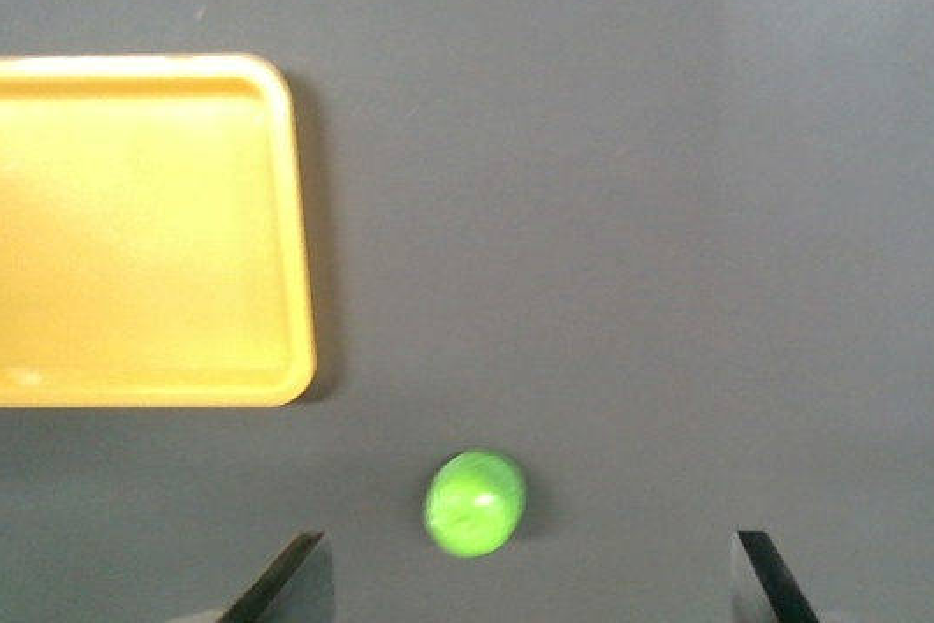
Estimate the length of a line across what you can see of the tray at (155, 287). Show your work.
Real span ≈ 27.1 cm
Edges: (153, 57), (155, 404)
Span in pixels = √((155 − 153)² + (404 − 57)²) = 347 px
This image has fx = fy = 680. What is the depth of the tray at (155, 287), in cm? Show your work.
Depth = focal length × real span / span in pixels = 680 × 27.1 / 347 = 53.1 cm
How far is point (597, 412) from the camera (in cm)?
56.9
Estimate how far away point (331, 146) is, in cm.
52.6
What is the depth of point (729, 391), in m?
0.563
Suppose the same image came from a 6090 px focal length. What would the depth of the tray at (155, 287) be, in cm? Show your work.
Depth = focal length × real span / span in pixels = 6090 × 27.1 / 347 = 475.6 cm
